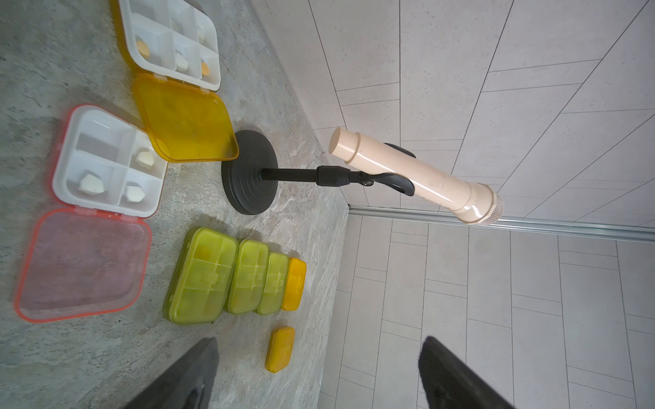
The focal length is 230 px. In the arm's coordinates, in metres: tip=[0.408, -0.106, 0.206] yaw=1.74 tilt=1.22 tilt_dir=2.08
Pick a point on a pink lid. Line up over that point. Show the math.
Pink lid: pixel (85, 266)
Where the gripper would land: (71, 277)
Gap right in the picture ≈ 0.007 m
Gap up in the picture ≈ 0.006 m
Picture right, in the arm's axes = (cos(yaw), sin(yaw)) = (cos(1.74), sin(1.74)) = (-0.168, 0.986)
Picture up, in the arm's axes = (-sin(yaw), cos(yaw)) = (-0.986, -0.168)
Move = gap right · picture right + gap up · picture up = 0.007 · (-0.168, 0.986) + 0.006 · (-0.986, -0.168) = (-0.007, 0.006) m
Target = tip + move = (0.408, -0.106) + (-0.007, 0.006) = (0.401, -0.100) m
Length of the move = √((-0.007)² + 0.006²) = 0.009 m
Lined up already (within 0.02 m)? 0.009 < 0.02, so yes
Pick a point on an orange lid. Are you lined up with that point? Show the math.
Orange lid: pixel (177, 106)
Where the gripper would land: (71, 277)
Gap right in the picture ≈ 0.080 m
Gap up in the picture ≈ 0.126 m
Picture right, in the arm's axes = (cos(yaw), sin(yaw)) = (cos(1.74), sin(1.74)) = (-0.168, 0.986)
Picture up, in the arm's axes = (-sin(yaw), cos(yaw)) = (-0.986, -0.168)
Move = gap right · picture right + gap up · picture up = 0.080 · (-0.168, 0.986) + 0.126 · (-0.986, -0.168) = (-0.138, 0.058) m
Target = tip + move = (0.408, -0.106) + (-0.138, 0.058) = (0.270, -0.048) m
Length of the move = √((-0.138)² + 0.058²) = 0.150 m
Lined up (within 0.02 m)? 0.150 ≥ 0.02, so no
